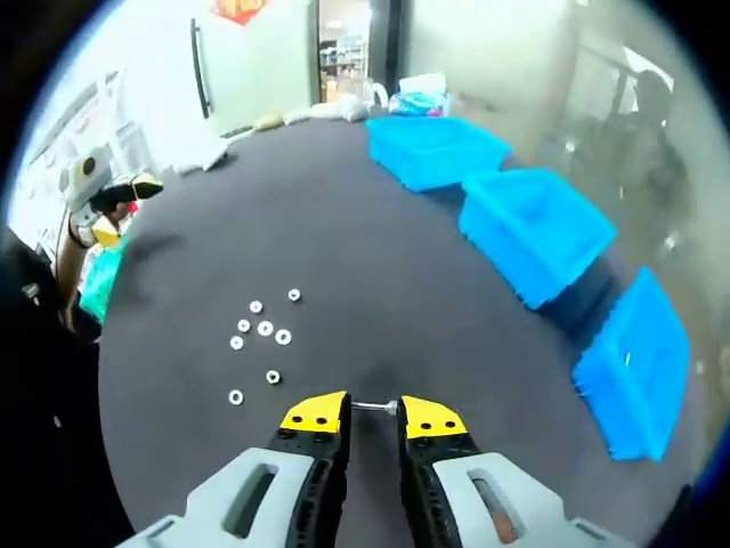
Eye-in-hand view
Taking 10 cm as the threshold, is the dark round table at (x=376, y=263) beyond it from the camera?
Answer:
Yes
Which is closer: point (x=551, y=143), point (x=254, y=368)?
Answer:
point (x=254, y=368)
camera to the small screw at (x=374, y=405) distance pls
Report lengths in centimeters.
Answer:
12.5
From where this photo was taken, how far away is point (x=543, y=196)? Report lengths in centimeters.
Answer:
23.5
